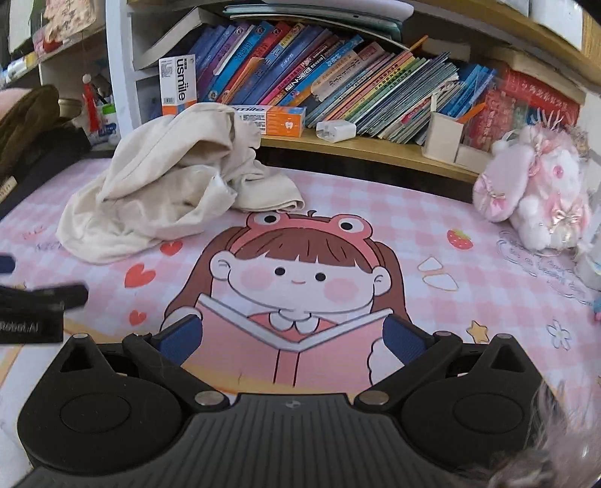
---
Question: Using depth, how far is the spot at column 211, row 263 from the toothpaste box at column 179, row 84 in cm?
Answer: Roughly 32.5 cm.

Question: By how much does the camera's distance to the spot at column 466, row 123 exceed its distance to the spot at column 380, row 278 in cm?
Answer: Roughly 10.8 cm.

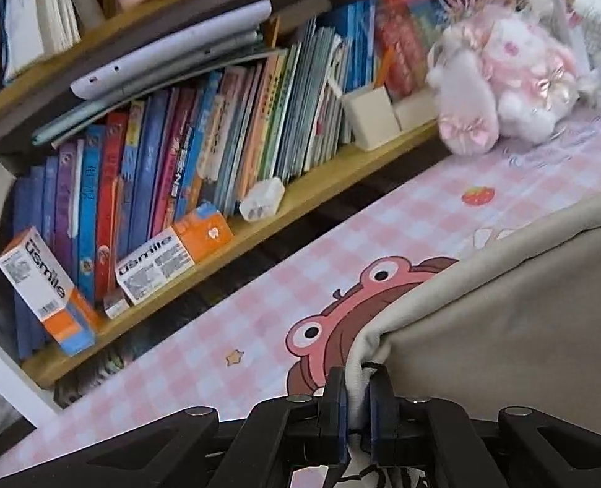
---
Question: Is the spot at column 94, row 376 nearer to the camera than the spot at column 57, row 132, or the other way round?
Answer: The spot at column 57, row 132.

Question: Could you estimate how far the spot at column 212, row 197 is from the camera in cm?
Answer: Roughly 57.5 cm.

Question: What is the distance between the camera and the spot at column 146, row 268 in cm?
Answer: Roughly 50.4 cm.

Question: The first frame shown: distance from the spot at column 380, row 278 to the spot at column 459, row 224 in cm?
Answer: Roughly 17.2 cm.

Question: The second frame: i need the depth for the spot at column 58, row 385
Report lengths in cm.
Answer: Roughly 51.2 cm.

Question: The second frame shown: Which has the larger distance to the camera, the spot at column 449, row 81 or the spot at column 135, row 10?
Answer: The spot at column 449, row 81.

